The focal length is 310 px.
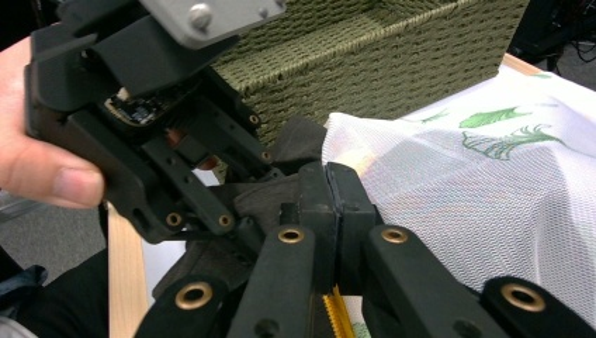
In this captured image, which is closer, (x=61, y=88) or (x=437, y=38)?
(x=61, y=88)

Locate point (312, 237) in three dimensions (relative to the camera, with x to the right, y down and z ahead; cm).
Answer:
(0.5, 2.0, 9.0)

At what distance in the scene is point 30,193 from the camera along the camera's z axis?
0.090m

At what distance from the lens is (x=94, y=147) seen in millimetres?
88

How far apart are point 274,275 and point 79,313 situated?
0.421 metres

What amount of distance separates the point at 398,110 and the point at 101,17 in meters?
0.330

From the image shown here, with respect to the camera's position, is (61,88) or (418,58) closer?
(61,88)

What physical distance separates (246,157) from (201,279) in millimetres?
91

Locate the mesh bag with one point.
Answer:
[477, 183]

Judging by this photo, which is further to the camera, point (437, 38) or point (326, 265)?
point (437, 38)

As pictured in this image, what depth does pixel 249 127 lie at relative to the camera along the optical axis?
17.0 centimetres

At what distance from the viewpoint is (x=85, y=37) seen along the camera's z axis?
0.285 feet

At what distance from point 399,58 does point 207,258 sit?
10.34 inches

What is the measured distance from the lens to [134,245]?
0.325 metres

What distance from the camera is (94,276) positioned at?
0.397m

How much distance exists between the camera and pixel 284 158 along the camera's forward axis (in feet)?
0.620

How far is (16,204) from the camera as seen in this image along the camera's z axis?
1.289m

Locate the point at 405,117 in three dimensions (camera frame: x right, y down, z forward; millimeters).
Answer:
(131, -63, 367)
